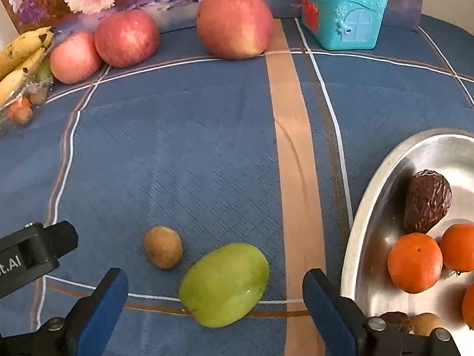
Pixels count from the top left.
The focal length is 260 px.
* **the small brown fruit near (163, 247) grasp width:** 2.4 cm
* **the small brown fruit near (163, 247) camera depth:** 14.9 cm
